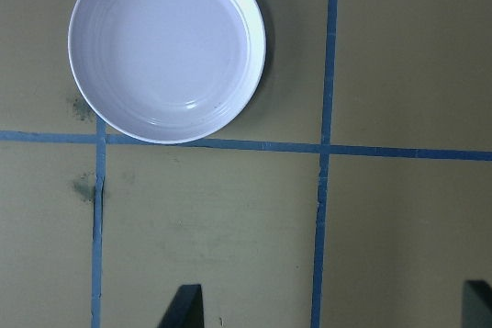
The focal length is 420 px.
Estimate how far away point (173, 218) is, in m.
0.458
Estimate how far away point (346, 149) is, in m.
0.453
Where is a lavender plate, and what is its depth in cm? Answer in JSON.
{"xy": [166, 42], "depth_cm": 44.7}
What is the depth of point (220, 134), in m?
0.453
